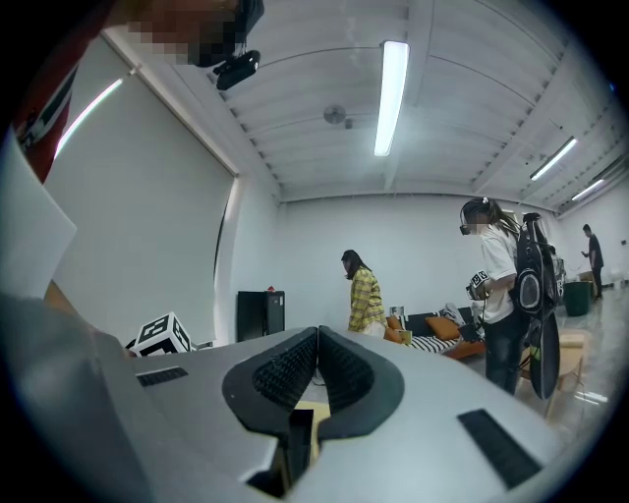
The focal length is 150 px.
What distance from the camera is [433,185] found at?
2313mm

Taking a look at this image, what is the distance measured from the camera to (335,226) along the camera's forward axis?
2662 mm

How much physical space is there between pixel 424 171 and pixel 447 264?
170.3cm

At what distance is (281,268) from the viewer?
105.46 inches

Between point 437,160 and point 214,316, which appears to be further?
point 437,160

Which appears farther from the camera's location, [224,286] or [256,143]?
[256,143]

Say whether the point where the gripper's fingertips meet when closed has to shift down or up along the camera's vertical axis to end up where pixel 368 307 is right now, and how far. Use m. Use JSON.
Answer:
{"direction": "down", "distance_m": 0.434}

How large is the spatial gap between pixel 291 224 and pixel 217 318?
2024mm

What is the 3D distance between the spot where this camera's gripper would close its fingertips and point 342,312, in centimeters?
242.2

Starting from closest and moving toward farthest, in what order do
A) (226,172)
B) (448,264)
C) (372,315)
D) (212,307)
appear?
(372,315) < (212,307) < (226,172) < (448,264)

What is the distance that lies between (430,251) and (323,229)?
195.9 centimetres

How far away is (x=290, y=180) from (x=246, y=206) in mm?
1130

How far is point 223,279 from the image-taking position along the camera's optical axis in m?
1.539

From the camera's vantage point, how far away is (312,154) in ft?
6.575

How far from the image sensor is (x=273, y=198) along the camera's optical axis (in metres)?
2.698

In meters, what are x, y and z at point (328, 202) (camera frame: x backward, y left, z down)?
(-2.799, -0.221, -0.979)

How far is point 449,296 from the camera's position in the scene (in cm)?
196.7

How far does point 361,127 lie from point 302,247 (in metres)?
2.078

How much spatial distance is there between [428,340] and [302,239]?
254.0 cm

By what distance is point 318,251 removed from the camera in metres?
2.623

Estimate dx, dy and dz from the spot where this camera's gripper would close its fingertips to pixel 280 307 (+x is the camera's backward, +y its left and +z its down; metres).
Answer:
(-1.654, 0.450, 0.617)

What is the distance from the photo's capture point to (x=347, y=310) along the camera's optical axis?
90.60 inches

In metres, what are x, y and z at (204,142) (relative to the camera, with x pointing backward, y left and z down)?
(-1.229, 1.290, -1.267)

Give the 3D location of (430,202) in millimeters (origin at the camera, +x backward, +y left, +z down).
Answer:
(-2405, -2210, -982)

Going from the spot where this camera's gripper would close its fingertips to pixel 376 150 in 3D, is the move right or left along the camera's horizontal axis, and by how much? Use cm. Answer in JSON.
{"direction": "right", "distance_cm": 69.4}

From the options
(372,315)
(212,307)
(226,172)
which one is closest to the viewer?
(372,315)

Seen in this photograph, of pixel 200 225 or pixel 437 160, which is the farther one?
pixel 437 160
